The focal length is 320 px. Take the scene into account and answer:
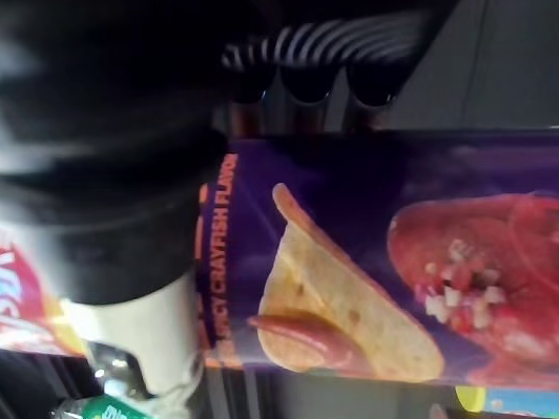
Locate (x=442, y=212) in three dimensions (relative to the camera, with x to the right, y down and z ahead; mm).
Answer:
(38, 1, 76)

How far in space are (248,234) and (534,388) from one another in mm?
82

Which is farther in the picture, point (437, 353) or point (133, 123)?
point (437, 353)

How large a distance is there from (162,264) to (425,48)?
0.076 meters

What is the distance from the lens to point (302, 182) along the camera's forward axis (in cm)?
7.9

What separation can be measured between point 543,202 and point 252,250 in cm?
6.7

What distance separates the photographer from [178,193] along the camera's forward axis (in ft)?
0.177

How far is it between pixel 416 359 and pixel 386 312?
0.015m

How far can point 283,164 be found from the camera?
81 millimetres

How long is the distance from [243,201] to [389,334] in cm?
4.8

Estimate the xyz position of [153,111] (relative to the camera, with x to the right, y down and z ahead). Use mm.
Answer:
(-19, -15, 46)

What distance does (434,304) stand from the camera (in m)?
0.075

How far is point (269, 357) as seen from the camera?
0.271ft

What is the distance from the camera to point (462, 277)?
7.4 centimetres

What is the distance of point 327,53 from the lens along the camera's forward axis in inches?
2.96

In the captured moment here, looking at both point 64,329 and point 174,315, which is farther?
point 64,329

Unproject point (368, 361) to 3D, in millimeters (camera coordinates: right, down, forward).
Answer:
(22, 38, 80)

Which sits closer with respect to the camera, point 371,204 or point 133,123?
point 133,123

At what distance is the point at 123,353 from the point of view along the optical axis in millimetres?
63

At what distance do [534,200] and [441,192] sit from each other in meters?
0.020

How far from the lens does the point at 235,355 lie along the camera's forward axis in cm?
8.4
